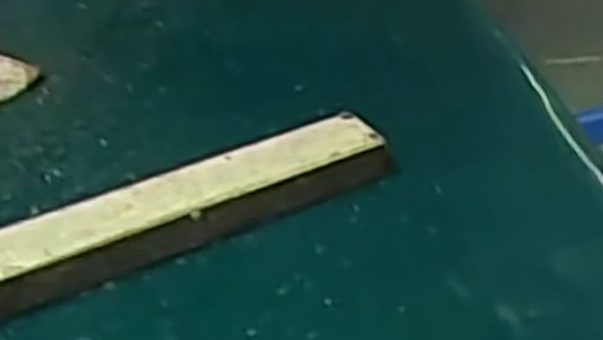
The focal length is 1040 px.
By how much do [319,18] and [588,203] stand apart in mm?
196

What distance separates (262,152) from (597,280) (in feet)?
0.459

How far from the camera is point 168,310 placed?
0.369m

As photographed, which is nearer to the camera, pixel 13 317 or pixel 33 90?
pixel 13 317

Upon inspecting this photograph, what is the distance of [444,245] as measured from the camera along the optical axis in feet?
1.314

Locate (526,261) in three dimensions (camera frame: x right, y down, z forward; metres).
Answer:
(0.085, 0.035, 0.390)

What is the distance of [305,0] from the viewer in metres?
0.573

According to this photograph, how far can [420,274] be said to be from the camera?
0.385 metres

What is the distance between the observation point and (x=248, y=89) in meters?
0.495

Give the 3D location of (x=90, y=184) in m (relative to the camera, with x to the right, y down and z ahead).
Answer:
(-0.084, 0.006, 0.438)

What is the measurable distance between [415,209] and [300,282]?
0.212ft

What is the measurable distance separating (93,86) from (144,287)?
149mm

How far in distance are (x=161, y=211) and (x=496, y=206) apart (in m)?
0.133

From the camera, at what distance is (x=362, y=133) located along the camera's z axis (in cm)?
43.2

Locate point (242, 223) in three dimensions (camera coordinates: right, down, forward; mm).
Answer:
(-22, 21, 402)

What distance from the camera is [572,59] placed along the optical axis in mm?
2026

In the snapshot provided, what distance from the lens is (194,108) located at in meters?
0.481

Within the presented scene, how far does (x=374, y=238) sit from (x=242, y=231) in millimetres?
50

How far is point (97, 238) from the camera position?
1.231 ft
